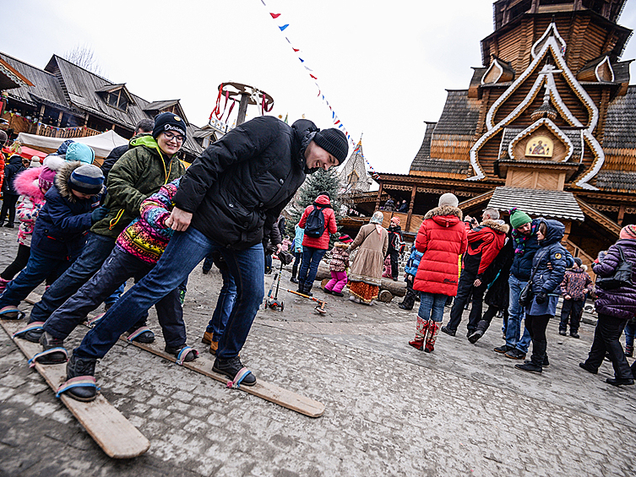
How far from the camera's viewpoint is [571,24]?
2326 cm

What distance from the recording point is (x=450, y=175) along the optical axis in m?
23.6

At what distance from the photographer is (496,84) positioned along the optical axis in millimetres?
24041

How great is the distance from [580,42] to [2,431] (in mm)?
31516

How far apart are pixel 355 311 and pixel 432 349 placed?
2097 millimetres

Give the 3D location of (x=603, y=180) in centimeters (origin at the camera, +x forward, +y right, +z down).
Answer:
(2046, 1616, -331)

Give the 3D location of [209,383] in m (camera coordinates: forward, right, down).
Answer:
(2.37, -0.73, 0.98)

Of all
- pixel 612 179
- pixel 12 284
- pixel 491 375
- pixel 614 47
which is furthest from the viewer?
pixel 614 47

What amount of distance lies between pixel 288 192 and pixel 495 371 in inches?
127

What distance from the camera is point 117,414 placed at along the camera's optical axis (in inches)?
68.6

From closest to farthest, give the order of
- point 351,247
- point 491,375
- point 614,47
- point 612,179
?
point 491,375 < point 351,247 < point 612,179 < point 614,47

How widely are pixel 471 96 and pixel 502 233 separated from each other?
2401 cm

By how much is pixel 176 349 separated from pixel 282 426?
1.13 meters

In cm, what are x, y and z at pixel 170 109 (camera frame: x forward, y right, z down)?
(3112, -1318, -1149)

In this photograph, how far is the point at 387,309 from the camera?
7284mm

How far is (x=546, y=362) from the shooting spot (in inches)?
180

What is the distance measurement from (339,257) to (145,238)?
220 inches

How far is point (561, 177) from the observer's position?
17934 mm

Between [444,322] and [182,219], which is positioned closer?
[182,219]

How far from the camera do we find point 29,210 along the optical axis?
3.17m

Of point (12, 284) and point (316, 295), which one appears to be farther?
point (316, 295)

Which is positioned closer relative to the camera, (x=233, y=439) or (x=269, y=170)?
(x=233, y=439)

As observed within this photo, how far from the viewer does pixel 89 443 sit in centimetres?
159
